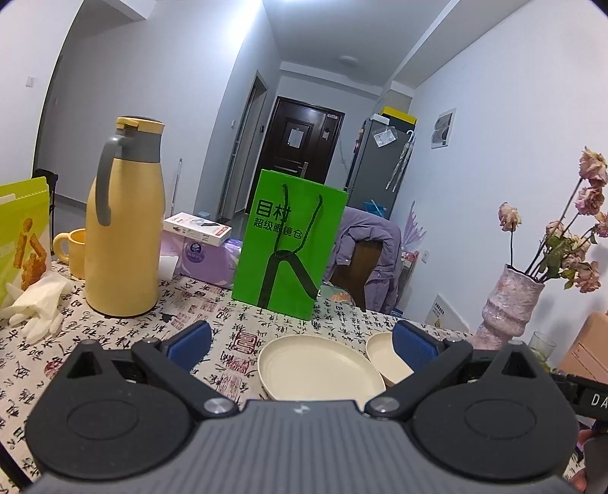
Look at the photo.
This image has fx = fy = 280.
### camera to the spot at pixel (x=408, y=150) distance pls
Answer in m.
2.920

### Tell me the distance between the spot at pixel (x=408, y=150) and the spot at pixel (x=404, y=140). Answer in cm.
11.9

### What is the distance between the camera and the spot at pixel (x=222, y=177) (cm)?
338.3

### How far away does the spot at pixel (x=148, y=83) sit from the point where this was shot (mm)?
2362

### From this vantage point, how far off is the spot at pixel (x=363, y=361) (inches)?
18.2

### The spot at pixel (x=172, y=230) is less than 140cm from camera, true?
Yes.

